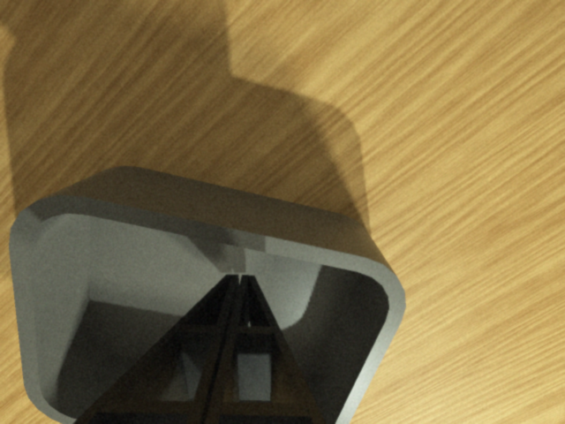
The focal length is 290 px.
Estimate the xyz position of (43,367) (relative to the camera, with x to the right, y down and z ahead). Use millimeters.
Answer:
(-66, 43, 80)

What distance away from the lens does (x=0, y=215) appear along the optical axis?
0.09m

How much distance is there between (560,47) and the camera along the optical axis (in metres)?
0.07

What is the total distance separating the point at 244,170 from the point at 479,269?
0.09m

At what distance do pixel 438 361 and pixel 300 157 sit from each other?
0.10 m

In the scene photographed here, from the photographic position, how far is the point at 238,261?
9.3cm

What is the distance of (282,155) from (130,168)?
43 millimetres

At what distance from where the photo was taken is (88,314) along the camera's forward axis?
0.326 ft

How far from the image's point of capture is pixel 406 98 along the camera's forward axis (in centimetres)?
7.9

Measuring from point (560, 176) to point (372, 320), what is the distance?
0.07m

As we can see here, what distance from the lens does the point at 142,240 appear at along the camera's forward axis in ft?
0.29

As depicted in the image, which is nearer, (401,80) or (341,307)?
(401,80)

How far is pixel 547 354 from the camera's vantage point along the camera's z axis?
11.6cm

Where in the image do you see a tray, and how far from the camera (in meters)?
(154, 277), 0.095 meters

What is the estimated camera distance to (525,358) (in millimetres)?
117

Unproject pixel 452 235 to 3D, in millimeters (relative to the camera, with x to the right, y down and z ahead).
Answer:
(55, 8, 95)

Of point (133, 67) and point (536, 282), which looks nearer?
point (133, 67)

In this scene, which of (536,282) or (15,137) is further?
(536,282)
